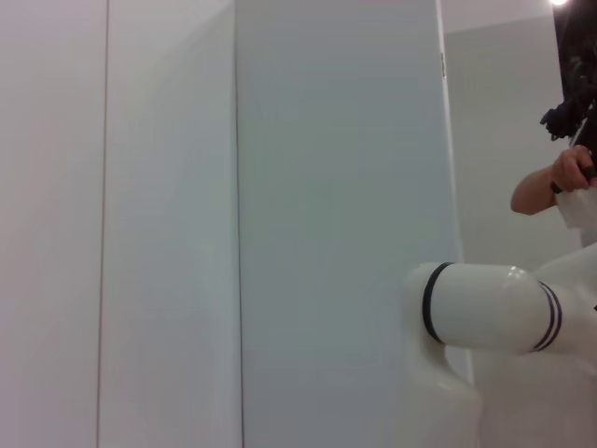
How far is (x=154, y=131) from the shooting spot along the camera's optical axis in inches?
32.13

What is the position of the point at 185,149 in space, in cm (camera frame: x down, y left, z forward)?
(-12.2, 16.9, 89.5)

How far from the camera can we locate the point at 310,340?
97.4 centimetres

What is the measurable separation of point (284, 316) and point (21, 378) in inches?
20.14

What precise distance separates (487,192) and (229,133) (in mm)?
1165

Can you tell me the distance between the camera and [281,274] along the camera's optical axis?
1008mm

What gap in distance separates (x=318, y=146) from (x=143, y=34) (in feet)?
1.186

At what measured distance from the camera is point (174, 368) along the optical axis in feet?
2.625

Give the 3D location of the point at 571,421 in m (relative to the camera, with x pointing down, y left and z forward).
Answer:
(0.566, -0.811, 1.669)

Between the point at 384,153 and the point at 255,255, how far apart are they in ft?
0.963

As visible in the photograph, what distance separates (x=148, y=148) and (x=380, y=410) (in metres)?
0.545

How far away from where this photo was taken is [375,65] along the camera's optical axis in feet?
3.378

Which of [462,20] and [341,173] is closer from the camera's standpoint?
[341,173]

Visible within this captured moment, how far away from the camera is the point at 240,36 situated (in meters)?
1.119

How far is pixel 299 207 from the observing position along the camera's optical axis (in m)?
1.022

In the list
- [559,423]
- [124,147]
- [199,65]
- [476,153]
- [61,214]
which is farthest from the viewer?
[476,153]

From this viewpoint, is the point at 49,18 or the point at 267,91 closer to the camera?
the point at 49,18

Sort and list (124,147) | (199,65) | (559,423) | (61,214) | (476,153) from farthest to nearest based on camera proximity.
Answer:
(476,153)
(559,423)
(199,65)
(124,147)
(61,214)

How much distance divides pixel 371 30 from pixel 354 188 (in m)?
0.296

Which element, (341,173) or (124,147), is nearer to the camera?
(124,147)

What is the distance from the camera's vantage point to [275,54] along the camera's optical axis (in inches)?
42.89

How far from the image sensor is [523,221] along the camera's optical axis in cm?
187.0

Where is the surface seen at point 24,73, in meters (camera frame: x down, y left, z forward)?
(-0.158, 0.274, 0.588)
